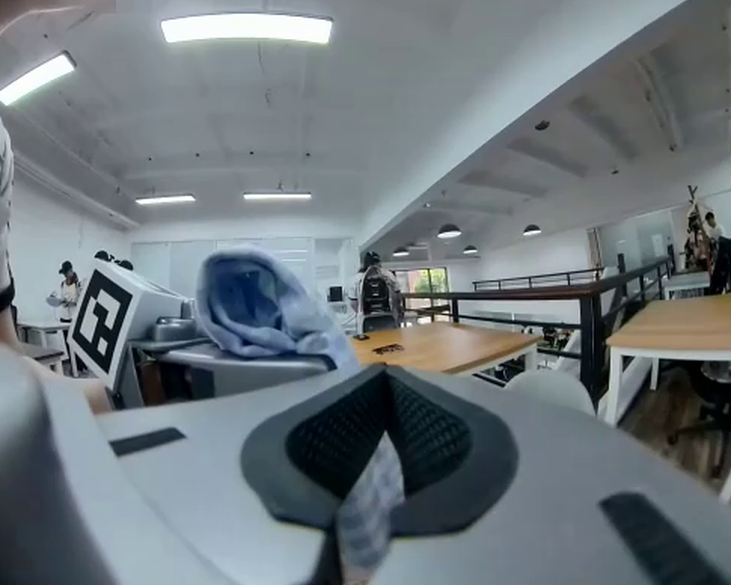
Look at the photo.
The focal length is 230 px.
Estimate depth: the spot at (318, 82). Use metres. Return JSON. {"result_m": 2.108}
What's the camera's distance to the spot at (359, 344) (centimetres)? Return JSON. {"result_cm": 144.1}
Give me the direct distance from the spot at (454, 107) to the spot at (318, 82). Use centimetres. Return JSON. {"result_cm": 176.6}
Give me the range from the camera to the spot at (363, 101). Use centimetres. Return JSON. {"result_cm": 247.6}
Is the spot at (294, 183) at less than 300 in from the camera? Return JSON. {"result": true}
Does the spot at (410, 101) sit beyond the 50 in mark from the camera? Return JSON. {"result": true}
